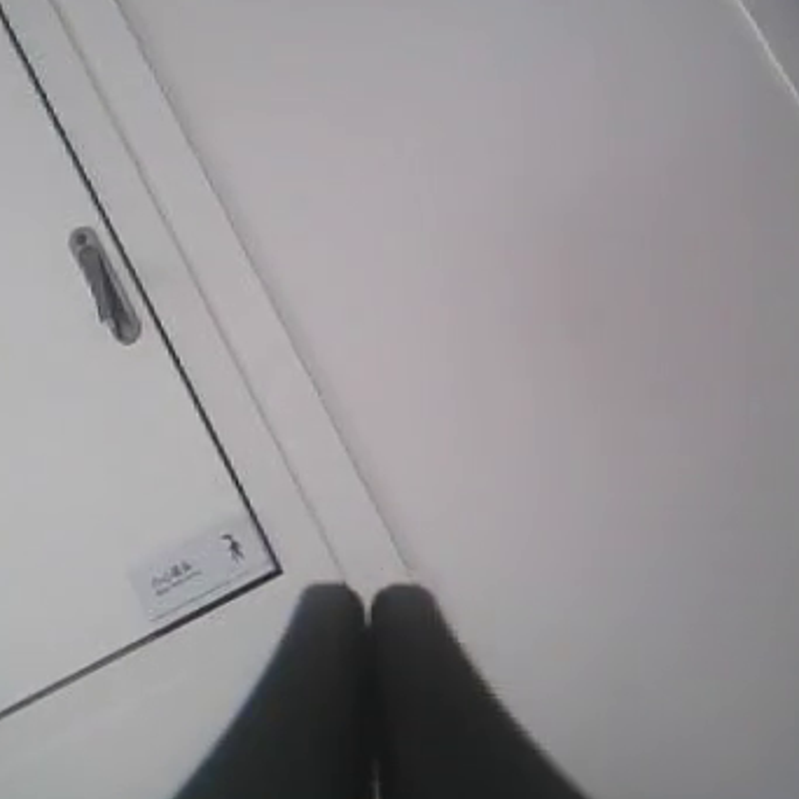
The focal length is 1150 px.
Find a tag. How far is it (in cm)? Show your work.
Location: (213, 564)
Edges: (142, 600), (261, 540)
Size in pixels = √((261 − 142)² + (600 − 540)²) = 133 px
Real size ≈ 10.0 cm
Distance from the camera = focal length × real size / size in pixels = 1150 × 10.0 / 133 = 86.5 cm
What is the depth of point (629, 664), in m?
0.84
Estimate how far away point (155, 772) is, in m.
0.86
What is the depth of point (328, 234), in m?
0.90
